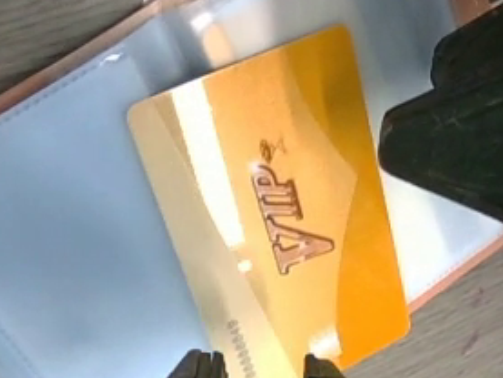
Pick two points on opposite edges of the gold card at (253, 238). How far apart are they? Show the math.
Physical size ~ 5.2 cm
Endpoints: (183, 265), (382, 190)
Size in pixels = sqrt((382 - 183)**2 + (265 - 190)**2) = 213 px
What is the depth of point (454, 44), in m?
0.156
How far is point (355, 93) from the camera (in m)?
0.163
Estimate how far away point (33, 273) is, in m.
0.150
